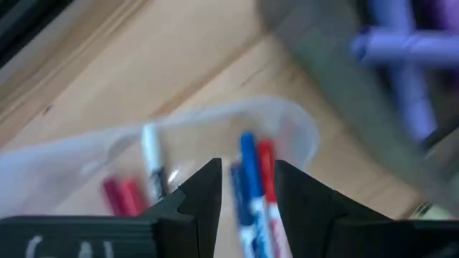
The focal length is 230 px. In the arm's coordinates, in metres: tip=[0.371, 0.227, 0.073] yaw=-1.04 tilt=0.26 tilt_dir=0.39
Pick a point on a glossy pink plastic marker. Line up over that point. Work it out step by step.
Glossy pink plastic marker: pixel (265, 147)
Going straight down, the gripper lands at: (244, 153)
Gap right in the picture ≈ 0.015 m
Gap up in the picture ≈ 0.004 m
Picture right, in the arm's axes = (cos(yaw), sin(yaw)) = (cos(-1.04), sin(-1.04)) = (0.506, -0.862)
Picture up, in the arm's axes = (-sin(yaw), cos(yaw)) = (0.862, 0.506)
Move = gap right × picture right + gap up × picture up = 0.015 × (0.506, -0.862) + 0.004 × (0.862, 0.506) = (0.011, -0.011) m
Goal = tip + move = (0.371, 0.227) + (0.011, -0.011) = (0.382, 0.216) m
Distance to move = √(0.011² + (-0.011)²) = 0.016 m
Lined up before moving (within 0.02 m)? 0.016 < 0.02, so yes
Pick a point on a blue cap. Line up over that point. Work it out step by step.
Blue cap: pixel (251, 165)
Going straight down, the gripper lands at: (244, 153)
Gap right in the picture ≈ 0.005 m
Gap up in the picture ≈ -0.007 m
Picture right, in the arm's axes = (cos(yaw), sin(yaw)) = (cos(-1.04), sin(-1.04)) = (0.506, -0.862)
Picture up, in the arm's axes = (-sin(yaw), cos(yaw)) = (0.862, 0.506)
Move = gap right × picture right + gap up × picture up = 0.005 × (0.506, -0.862) + (-0.007) × (0.862, 0.506) = (-0.004, -0.008) m
Goal = tip + move = (0.371, 0.227) + (-0.004, -0.008) = (0.367, 0.219) m
Distance to move = √((-0.004)² + (-0.008)²) = 0.009 m
Lined up before moving (within 0.02 m)? 0.009 < 0.02, so yes
